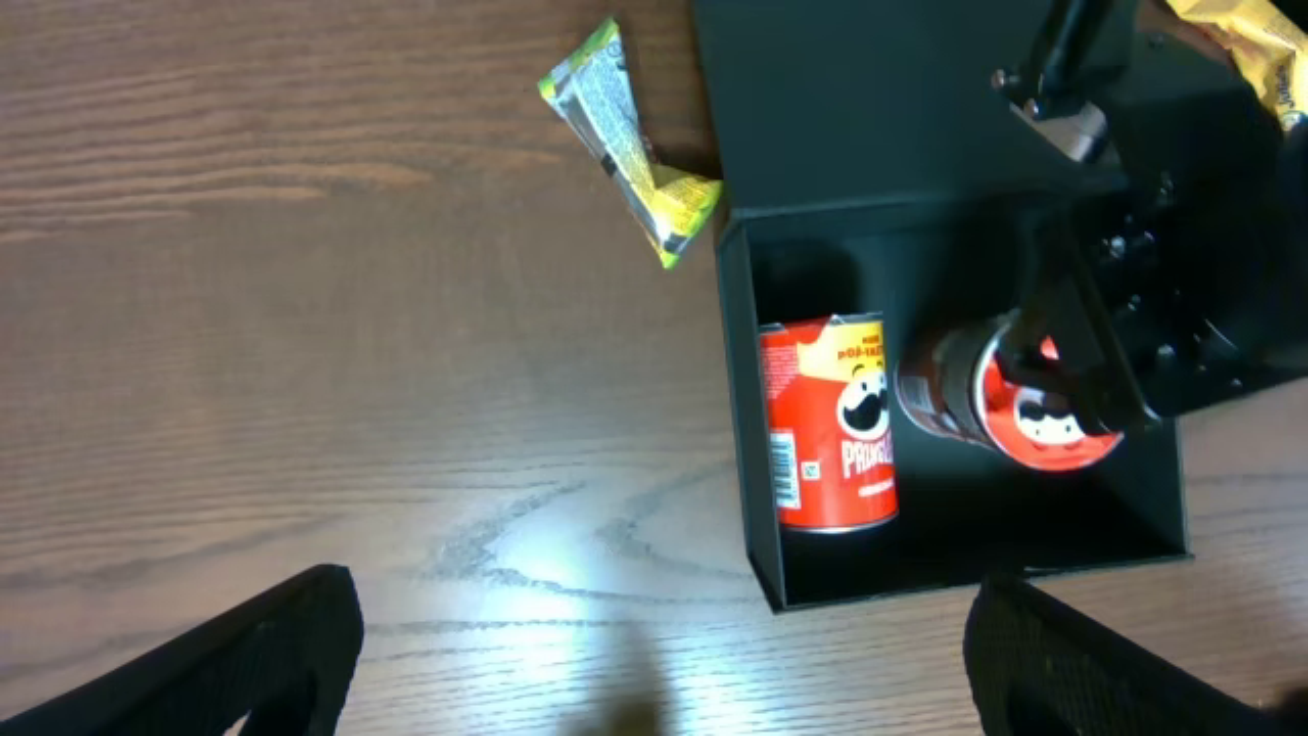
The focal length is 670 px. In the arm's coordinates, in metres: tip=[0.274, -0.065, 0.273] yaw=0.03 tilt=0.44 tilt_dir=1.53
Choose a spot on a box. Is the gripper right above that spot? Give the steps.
Box: pixel (892, 174)
Going straight down, the gripper lands at: (640, 419)
Error right in the picture ~ 0.110 m
Error up in the picture ~ 0.118 m
Picture right, in the arm's axes = (cos(yaw), sin(yaw)) = (cos(0.03), sin(0.03)) = (1.000, 0.030)
Picture up, in the arm's axes = (-sin(yaw), cos(yaw)) = (-0.030, 1.000)
Move = error right * picture right + error up * picture up = 0.110 * (1.000, 0.030) + 0.118 * (-0.030, 1.000) = (0.106, 0.121) m
New position = tip + move = (0.274, -0.065) + (0.106, 0.121) = (0.380, 0.056) m
Distance to move = sqrt(0.106**2 + 0.121**2) = 0.161 m
Lined up (within 0.02 m)? 0.161 >= 0.02, so no
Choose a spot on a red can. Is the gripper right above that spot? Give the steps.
Red can: pixel (824, 354)
Going straight down, the gripper lands at: (640, 419)
Error right in the picture ~ 0.084 m
Error up in the picture ~ 0.037 m
Picture right, in the arm's axes = (cos(yaw), sin(yaw)) = (cos(0.03), sin(0.03)) = (1.000, 0.030)
Picture up, in the arm's axes = (-sin(yaw), cos(yaw)) = (-0.030, 1.000)
Move = error right * picture right + error up * picture up = 0.084 * (1.000, 0.030) + 0.037 * (-0.030, 1.000) = (0.083, 0.040) m
New position = tip + move = (0.274, -0.065) + (0.083, 0.040) = (0.357, -0.025) m
Distance to move = sqrt(0.083**2 + 0.040**2) = 0.092 m
Lined up (within 0.02 m)? 0.092 >= 0.02, so no
